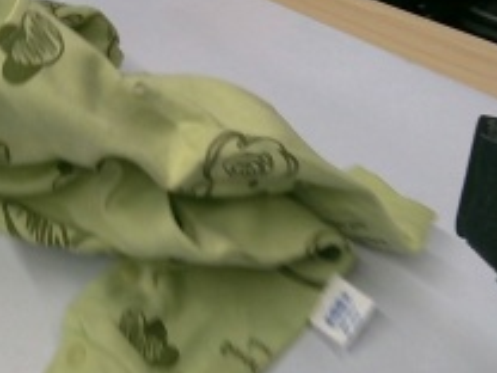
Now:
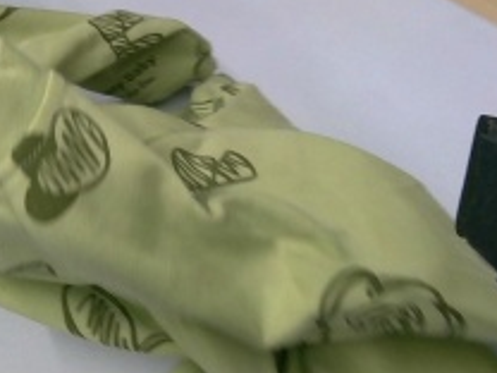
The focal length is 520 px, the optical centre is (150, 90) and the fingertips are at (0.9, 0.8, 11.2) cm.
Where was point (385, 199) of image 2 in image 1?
[249, 105]
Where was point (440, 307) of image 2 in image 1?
[284, 154]
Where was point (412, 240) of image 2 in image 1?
[266, 123]
